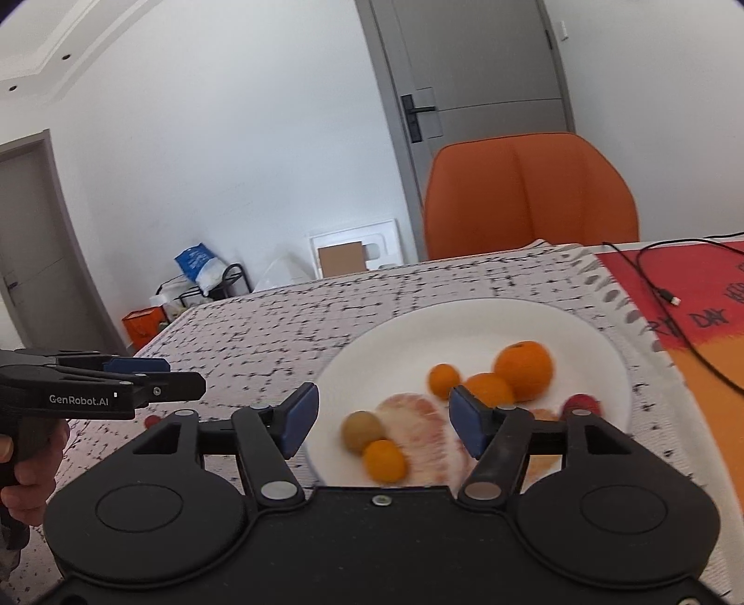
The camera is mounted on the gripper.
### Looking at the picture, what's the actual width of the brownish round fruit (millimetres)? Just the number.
27

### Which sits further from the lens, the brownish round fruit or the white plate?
white plate

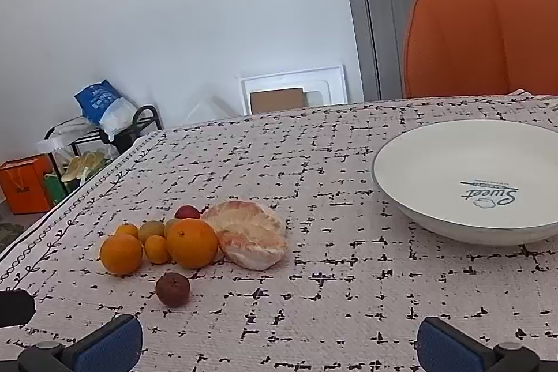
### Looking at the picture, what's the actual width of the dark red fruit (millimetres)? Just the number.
27

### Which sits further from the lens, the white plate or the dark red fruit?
white plate

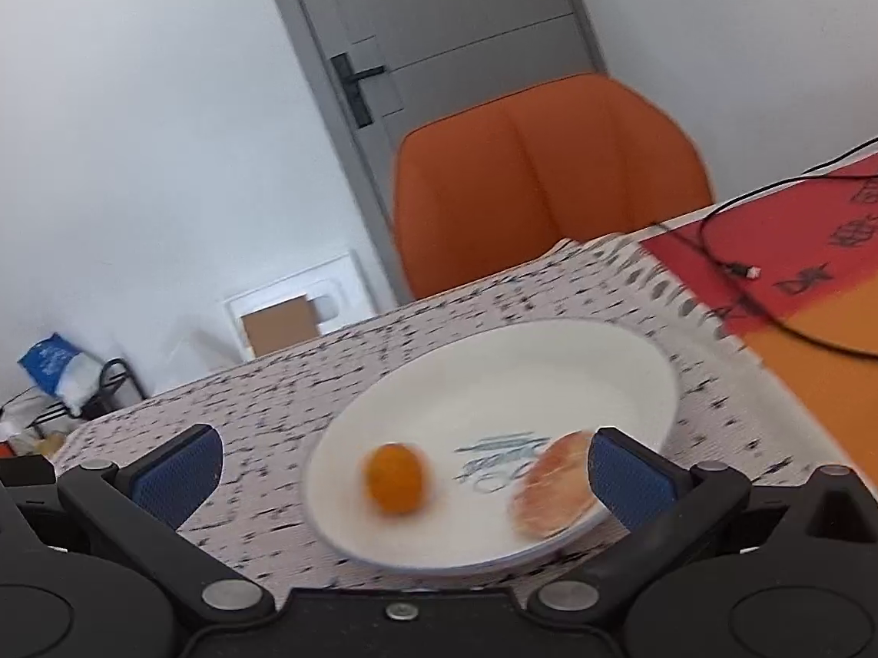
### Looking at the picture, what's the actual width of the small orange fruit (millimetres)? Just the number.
35

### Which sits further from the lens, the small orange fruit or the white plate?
white plate

